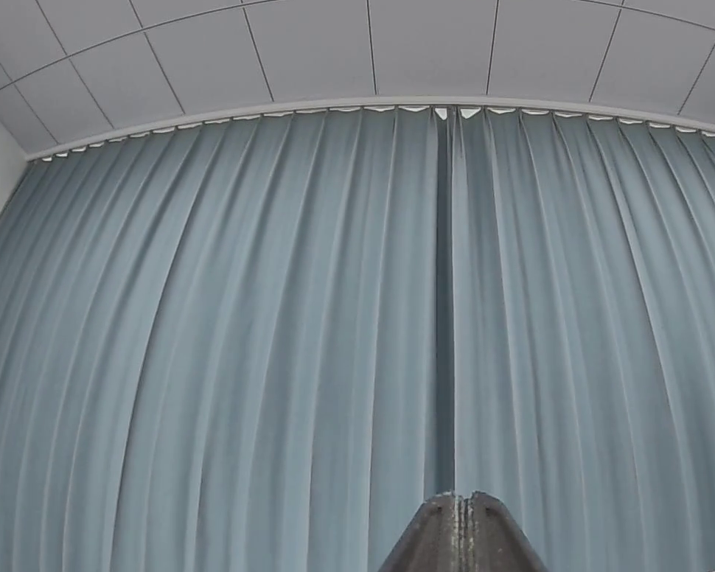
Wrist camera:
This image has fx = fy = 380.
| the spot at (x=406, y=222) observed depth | 1.6 meters |
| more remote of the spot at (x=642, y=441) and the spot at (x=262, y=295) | the spot at (x=262, y=295) |
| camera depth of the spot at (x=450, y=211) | 1.6 meters |
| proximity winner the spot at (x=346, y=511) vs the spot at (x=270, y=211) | the spot at (x=346, y=511) |
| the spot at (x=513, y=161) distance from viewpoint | 1.7 meters |
